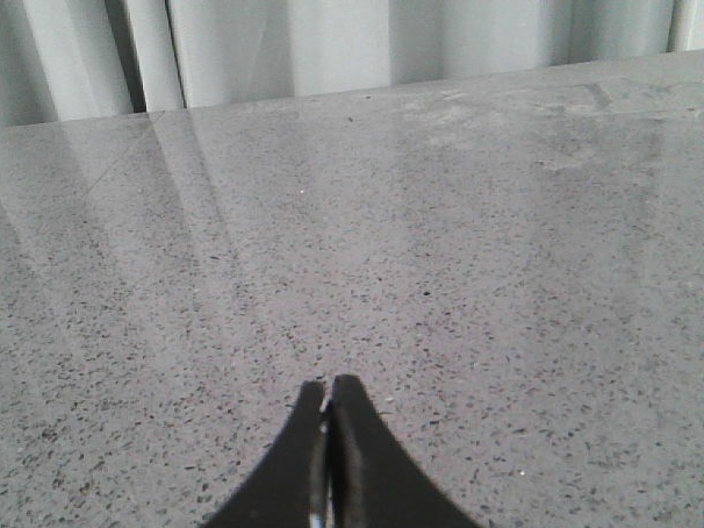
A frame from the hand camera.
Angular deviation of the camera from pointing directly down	60 deg
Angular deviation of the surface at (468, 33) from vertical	5 deg
